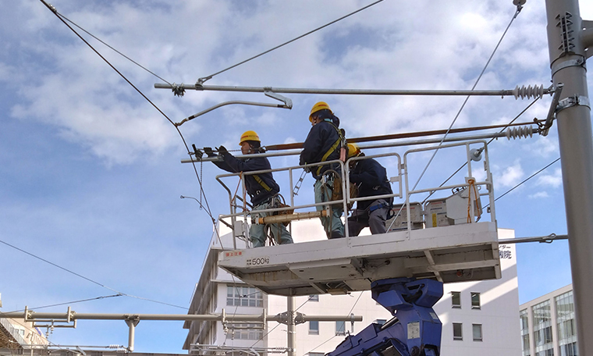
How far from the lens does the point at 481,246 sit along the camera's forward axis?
933cm

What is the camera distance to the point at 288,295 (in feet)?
38.2

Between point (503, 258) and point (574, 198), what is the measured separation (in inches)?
2298

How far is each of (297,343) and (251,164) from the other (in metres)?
48.4

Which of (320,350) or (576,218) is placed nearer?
(576,218)

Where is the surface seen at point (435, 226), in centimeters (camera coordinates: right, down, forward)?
(217, 76, 1037)

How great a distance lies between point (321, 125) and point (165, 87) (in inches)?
99.2

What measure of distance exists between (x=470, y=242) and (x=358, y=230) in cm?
269

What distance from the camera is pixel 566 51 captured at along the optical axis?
9703 mm

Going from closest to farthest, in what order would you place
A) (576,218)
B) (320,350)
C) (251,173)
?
(576,218) → (251,173) → (320,350)

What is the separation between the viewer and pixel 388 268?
10062 mm

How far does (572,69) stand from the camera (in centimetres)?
964

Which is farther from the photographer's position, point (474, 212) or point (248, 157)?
point (248, 157)

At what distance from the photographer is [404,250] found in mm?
9352

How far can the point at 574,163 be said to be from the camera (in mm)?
9273

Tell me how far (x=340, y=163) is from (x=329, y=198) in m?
0.72

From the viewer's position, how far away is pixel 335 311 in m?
59.9

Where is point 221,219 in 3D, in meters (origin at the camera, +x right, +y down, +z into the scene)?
(-1.27, 0.71, 11.34)

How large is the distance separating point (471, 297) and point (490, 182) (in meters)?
56.3

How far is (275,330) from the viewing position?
58.2 meters

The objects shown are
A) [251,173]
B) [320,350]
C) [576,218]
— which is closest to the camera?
[576,218]

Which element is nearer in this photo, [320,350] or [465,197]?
[465,197]

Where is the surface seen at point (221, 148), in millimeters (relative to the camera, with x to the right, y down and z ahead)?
(-1248, -490, 11133)
